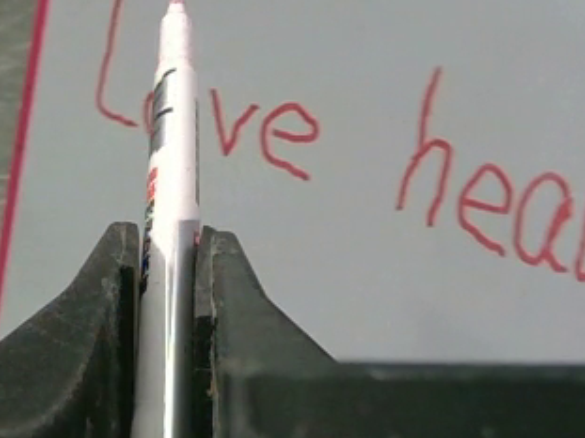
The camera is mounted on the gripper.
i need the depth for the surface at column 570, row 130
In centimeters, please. It's about 33.8 cm away.
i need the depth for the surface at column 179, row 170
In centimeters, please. It's about 15.4 cm away.
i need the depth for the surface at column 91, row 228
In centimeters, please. It's about 39.9 cm away.
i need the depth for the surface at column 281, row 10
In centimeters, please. It's about 35.5 cm away.
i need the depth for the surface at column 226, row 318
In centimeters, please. It's about 10.3 cm away.
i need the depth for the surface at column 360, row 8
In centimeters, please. It's about 34.8 cm away.
